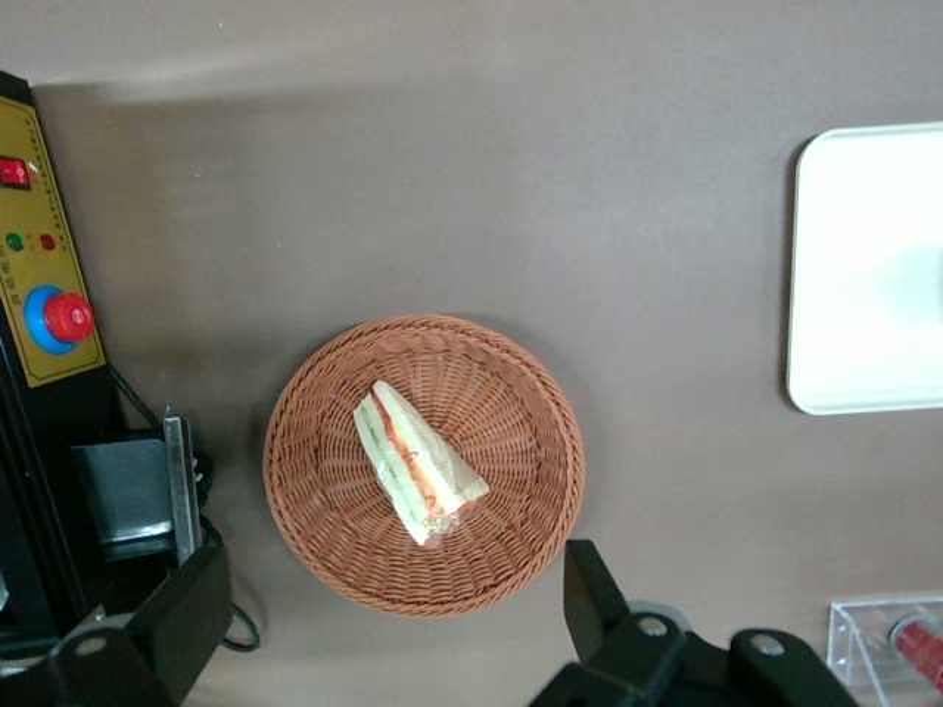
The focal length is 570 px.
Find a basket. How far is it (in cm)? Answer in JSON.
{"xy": [326, 441], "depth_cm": 55.7}
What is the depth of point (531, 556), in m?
0.54
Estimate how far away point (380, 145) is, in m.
0.52
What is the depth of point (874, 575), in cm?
60.1
